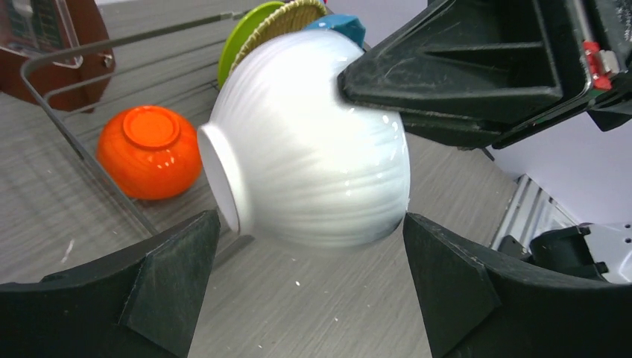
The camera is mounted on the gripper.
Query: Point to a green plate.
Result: 241,41
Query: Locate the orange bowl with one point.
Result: 149,151
